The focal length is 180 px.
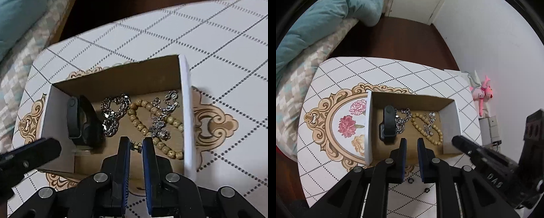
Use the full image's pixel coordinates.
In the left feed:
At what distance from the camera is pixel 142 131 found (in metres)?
0.222

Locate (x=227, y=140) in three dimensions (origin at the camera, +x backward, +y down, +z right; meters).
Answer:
(-0.183, 0.038, 0.106)

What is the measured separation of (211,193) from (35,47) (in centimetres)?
54.9

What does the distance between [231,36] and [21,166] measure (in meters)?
0.293

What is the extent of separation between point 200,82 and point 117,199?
190mm

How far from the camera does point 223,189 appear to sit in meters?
0.069

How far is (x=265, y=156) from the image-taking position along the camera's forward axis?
0.156m

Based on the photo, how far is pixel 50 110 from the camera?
222mm

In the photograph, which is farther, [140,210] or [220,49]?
[220,49]

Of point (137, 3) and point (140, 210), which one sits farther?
point (137, 3)

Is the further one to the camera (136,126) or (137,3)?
(137,3)

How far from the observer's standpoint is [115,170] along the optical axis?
8.8 centimetres

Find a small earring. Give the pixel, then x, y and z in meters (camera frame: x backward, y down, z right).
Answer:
[136,146], at (-0.219, 0.047, 0.003)

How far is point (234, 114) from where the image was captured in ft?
0.619

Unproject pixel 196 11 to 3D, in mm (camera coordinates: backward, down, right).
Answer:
(-258, -164, 106)

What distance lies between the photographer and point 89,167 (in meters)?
0.242

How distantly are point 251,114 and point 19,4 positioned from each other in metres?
0.604

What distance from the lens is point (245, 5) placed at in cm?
22.2
